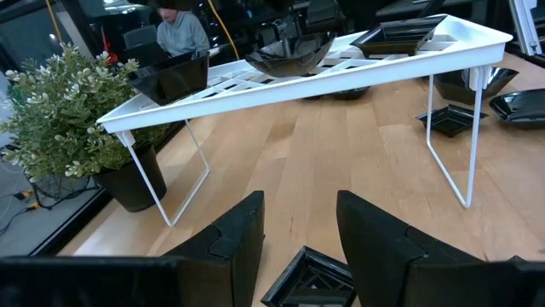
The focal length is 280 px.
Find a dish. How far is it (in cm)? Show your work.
Position in the image: (295, 62)
Endpoints: (251, 64), (328, 50)
Size in the image = sqrt((328 - 251)^2 + (64 - 50)^2) = 78 px
Real size: about 6.8 cm
Distance from the camera = focal length * real size / size in the image = 280 * 6.8 / 78 = 24.4 cm
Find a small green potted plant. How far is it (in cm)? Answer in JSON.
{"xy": [71, 90], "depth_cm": 28.0}
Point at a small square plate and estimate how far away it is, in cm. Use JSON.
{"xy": [315, 282], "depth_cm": 22.7}
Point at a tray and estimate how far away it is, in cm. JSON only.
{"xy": [451, 118], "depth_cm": 36.5}
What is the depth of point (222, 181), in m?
0.41
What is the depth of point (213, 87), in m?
0.30
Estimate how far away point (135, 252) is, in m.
0.32
